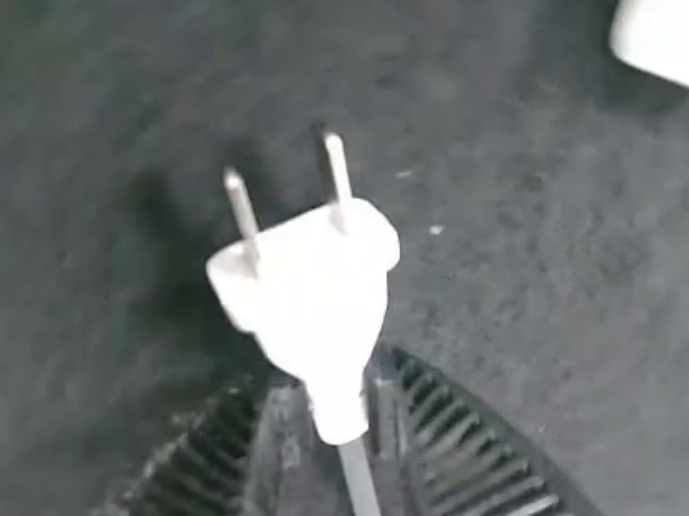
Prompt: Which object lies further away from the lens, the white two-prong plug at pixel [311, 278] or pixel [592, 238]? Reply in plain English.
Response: Between the white two-prong plug at pixel [311, 278] and pixel [592, 238], the more distant from the lens is pixel [592, 238].

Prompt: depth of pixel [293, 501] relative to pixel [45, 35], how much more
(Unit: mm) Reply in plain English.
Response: Pixel [293, 501] is more remote from the camera than pixel [45, 35] by 44 mm.

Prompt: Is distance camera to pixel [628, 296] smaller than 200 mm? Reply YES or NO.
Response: YES

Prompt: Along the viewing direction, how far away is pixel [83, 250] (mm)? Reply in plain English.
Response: The scene depth at pixel [83, 250] is 96 mm.

